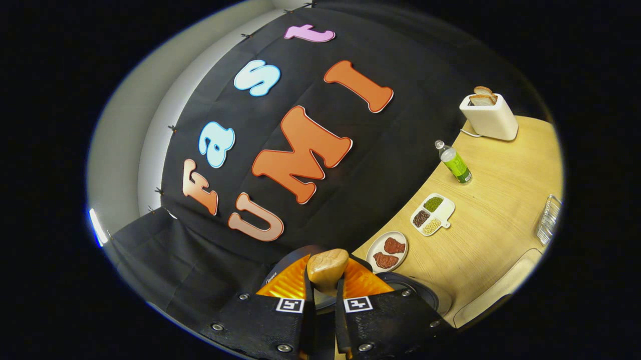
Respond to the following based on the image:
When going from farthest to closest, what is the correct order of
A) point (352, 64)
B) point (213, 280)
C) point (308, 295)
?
point (213, 280), point (352, 64), point (308, 295)

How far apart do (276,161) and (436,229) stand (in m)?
0.70

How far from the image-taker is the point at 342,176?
0.68 metres

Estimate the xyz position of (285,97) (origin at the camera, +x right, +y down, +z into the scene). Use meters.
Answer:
(-0.156, -0.417, 0.576)

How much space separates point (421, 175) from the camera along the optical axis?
66.0 centimetres

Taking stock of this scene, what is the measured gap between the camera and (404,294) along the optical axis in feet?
0.20

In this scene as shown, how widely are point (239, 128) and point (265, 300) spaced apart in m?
0.76

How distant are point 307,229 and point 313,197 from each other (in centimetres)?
21.4

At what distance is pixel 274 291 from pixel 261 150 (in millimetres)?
668

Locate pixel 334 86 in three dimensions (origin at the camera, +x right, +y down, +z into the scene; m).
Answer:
(0.051, -0.458, 0.551)

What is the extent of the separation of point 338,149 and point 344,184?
17.6 cm

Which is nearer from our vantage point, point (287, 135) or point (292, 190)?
point (287, 135)

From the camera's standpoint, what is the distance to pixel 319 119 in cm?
60.6

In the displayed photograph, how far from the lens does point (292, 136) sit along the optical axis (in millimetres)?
630

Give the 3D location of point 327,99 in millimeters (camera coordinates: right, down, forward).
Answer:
(22, -391, 574)

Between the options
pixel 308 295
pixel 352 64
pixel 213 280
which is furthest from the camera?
pixel 213 280

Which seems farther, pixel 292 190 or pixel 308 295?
pixel 292 190

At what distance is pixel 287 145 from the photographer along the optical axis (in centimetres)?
64.6

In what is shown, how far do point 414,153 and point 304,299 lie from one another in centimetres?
74.1

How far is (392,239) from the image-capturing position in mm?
604

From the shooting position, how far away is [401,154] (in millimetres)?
636

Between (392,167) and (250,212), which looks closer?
(392,167)

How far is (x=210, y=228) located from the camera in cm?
83.9
